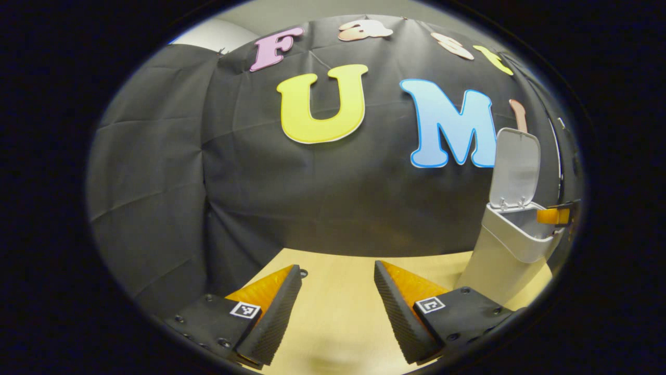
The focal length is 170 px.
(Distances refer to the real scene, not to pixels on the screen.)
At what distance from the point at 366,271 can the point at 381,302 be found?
16.3 cm

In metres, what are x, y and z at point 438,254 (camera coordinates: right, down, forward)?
(0.420, 0.279, 0.516)

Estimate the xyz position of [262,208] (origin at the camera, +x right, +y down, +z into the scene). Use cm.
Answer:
(-28.9, 7.3, 64.3)

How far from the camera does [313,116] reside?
20.42 inches

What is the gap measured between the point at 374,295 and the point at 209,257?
0.892m

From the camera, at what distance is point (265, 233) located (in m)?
0.688

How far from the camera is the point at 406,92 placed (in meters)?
0.403

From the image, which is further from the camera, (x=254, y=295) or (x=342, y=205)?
(x=342, y=205)

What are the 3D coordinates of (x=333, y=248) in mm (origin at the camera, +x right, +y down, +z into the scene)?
(6, 251, 630)

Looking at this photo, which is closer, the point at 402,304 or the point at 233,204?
the point at 402,304

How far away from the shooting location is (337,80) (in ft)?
1.552

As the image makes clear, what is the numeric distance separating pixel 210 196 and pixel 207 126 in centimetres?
42.8

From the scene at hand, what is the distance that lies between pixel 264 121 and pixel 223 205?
49.1 centimetres

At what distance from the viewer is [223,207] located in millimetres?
698

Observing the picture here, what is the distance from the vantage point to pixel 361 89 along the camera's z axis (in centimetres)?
44.9

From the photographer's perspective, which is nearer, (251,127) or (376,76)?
(376,76)

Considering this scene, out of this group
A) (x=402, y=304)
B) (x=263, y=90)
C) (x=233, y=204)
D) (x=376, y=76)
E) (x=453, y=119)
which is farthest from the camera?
(x=233, y=204)

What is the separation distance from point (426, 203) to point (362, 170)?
9.40 inches

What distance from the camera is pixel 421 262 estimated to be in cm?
50.6

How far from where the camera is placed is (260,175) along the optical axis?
2.001 feet

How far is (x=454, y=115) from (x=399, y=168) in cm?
28.2

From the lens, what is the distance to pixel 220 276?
29.36 inches

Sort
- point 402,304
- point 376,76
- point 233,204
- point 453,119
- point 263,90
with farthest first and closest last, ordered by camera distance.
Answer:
point 233,204 → point 263,90 → point 376,76 → point 453,119 → point 402,304
